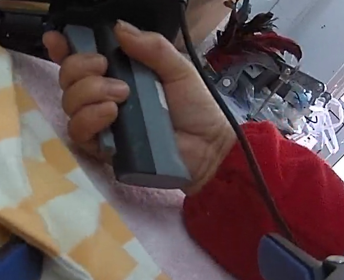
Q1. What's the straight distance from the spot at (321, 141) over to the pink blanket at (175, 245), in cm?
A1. That's roughly 91.5 cm.

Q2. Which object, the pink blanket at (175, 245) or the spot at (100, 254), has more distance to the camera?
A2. The pink blanket at (175, 245), I'd say.

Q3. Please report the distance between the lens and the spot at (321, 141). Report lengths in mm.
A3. About 1048 mm.

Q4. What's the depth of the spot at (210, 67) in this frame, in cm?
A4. 66.6 cm from the camera.

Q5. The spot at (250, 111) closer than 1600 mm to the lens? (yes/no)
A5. yes

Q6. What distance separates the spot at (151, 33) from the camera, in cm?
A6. About 22.1 cm from the camera.

